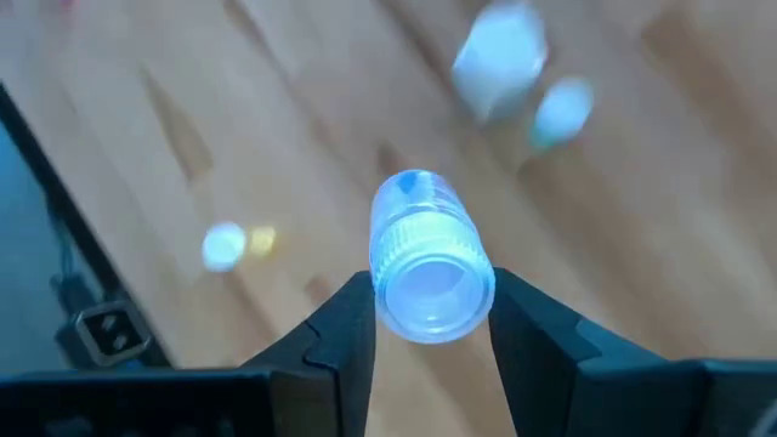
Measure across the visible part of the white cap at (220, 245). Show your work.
Physical span ≈ 2.8 cm
Edge pixels: (204, 239), (242, 255)
Apparent span = √((242 − 204)² + (255 − 239)²) = 41 px
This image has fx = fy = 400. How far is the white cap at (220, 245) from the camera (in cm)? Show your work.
Distance from the camera = focal length × physical span ÷ apparent span = 400 × 2.8 ÷ 41 = 27.3 cm
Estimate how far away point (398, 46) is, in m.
0.302
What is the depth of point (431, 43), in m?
0.298
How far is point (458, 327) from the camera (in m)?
0.101
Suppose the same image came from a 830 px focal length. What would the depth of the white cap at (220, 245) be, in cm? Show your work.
Distance from the camera = focal length × physical span ÷ apparent span = 830 × 2.8 ÷ 41 = 56.7 cm
